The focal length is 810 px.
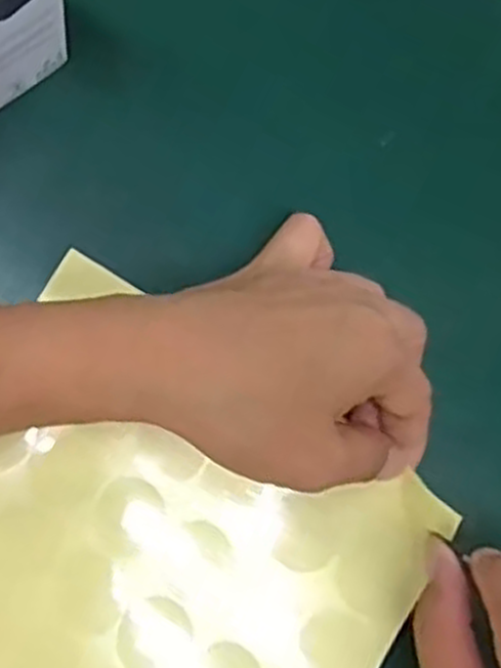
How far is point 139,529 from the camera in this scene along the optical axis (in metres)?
0.340

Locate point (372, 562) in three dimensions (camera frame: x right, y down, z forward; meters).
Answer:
(0.047, 0.088, 0.356)

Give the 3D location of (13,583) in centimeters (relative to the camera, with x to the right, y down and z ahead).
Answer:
(-9.3, 9.5, 32.8)

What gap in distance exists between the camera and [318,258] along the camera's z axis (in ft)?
1.141

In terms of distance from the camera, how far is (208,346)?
27.1 centimetres

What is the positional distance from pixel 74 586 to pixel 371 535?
0.121 meters

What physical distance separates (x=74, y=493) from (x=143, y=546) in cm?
3.5

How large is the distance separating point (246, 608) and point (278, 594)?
0.045 feet

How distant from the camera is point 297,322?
0.926ft

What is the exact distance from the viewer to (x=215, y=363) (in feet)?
0.882

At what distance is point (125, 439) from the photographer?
0.340 m

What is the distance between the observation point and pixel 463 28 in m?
0.390

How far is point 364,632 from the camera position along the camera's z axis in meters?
0.354

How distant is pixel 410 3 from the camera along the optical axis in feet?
1.271

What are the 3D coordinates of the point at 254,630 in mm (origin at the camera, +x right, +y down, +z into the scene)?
(-1, 113, 347)
